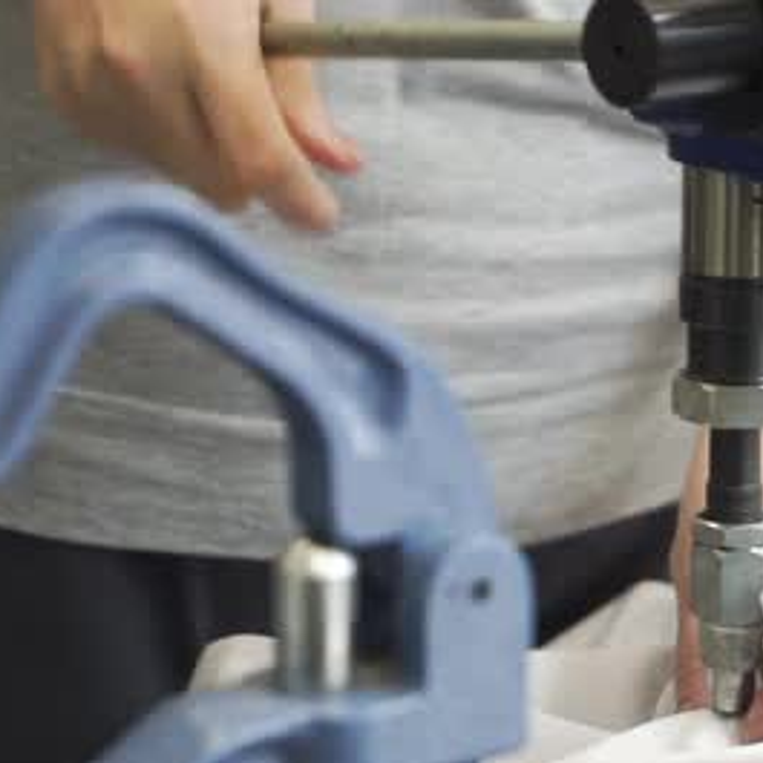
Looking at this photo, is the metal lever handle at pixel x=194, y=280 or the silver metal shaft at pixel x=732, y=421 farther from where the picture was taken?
silver metal shaft

